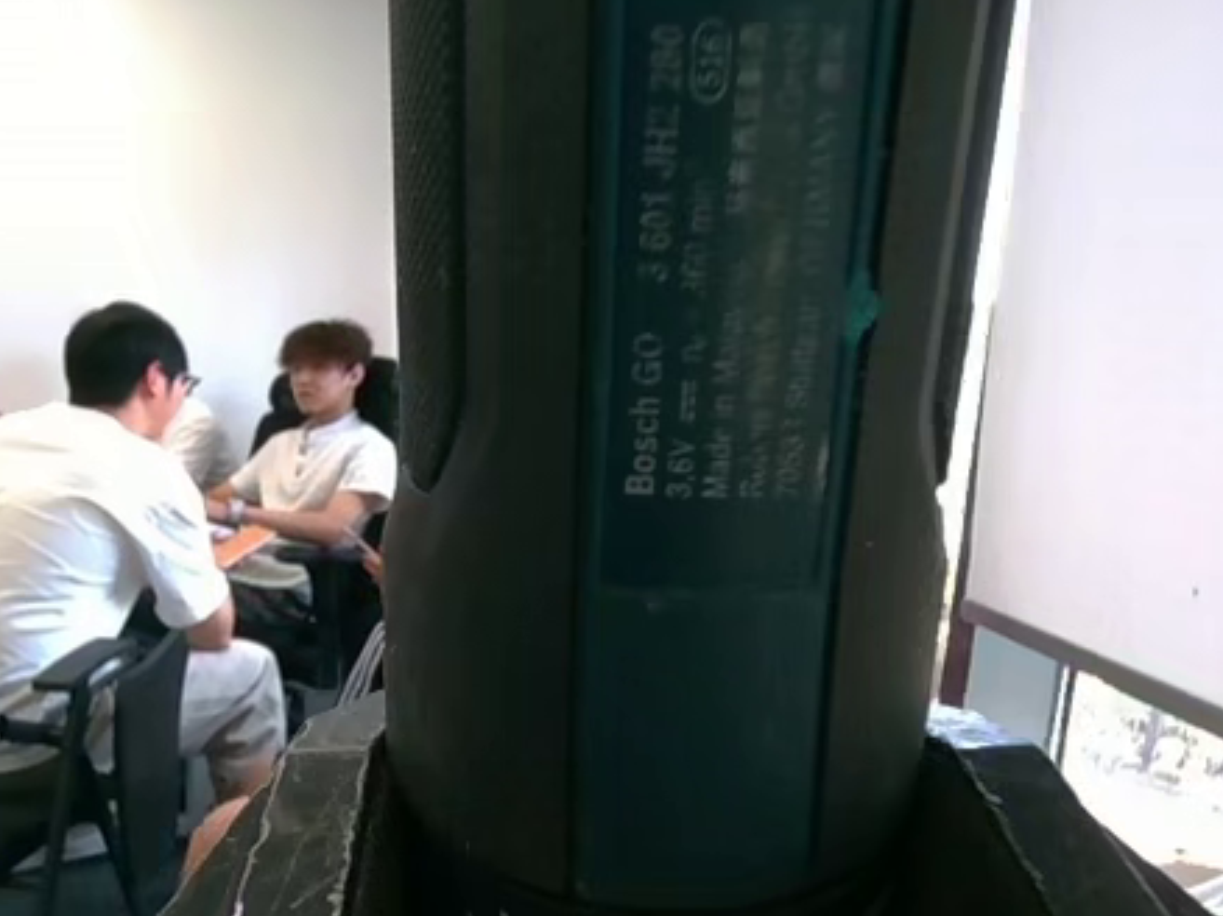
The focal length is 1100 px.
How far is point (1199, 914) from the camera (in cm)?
6.3
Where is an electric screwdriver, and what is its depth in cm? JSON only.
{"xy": [693, 154], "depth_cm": 5.7}
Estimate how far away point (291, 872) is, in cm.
6.7
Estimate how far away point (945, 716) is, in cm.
8.2
